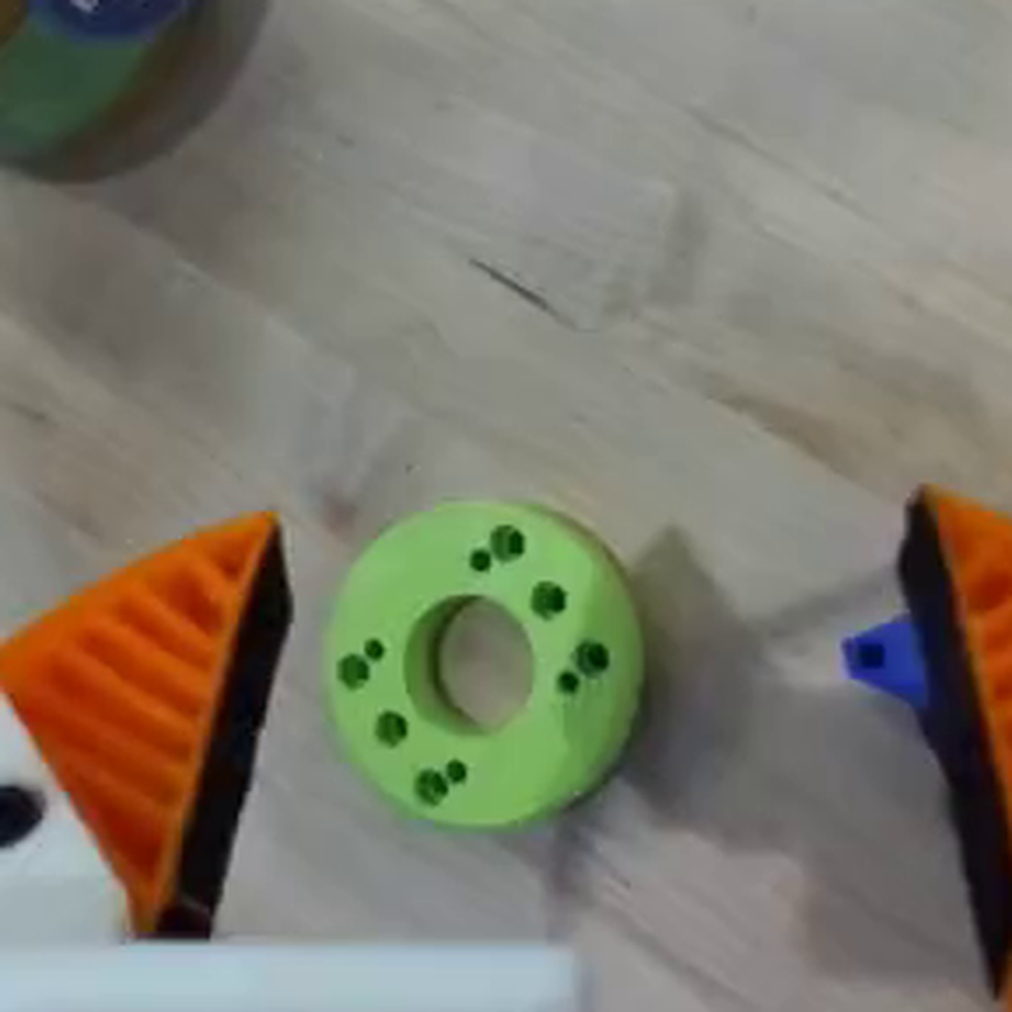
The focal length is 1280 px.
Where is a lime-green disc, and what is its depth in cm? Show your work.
Location: (481, 551)
Endpoints: (484, 506), (484, 828)
Apparent size = 828 - 506 = 322 px
Actual size ≈ 8.6 cm
Distance from the camera = focal length * actual size / apparent size = 1280 * 8.6 / 322 = 34.2 cm
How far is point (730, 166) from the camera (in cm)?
35.3
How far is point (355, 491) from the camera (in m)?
0.382
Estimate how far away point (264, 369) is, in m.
0.394
